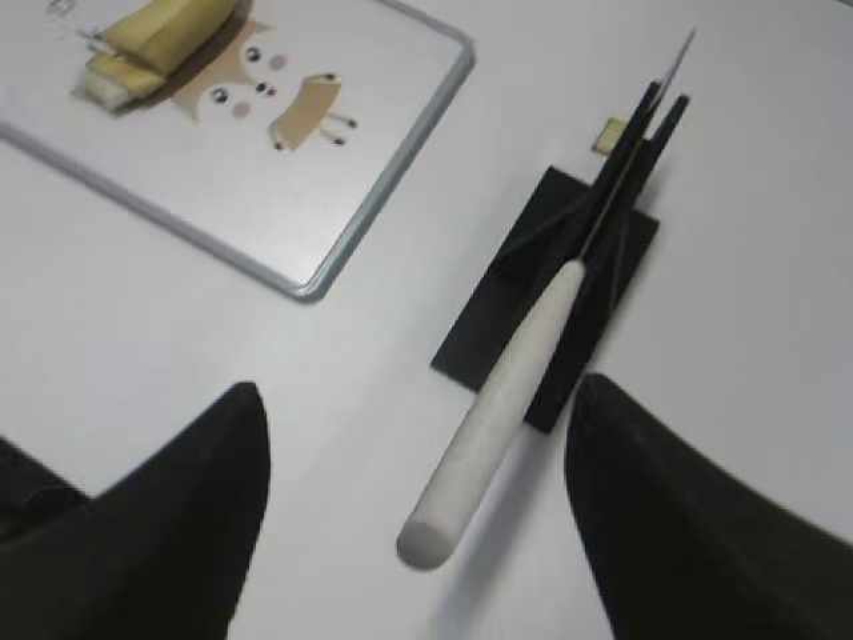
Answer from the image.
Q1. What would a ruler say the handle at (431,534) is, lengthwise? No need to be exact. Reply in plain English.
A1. Roughly 136mm.

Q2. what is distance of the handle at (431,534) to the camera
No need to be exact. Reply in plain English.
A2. 224mm, roughly.

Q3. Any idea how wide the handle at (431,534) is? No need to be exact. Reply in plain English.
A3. My estimate is 19mm.

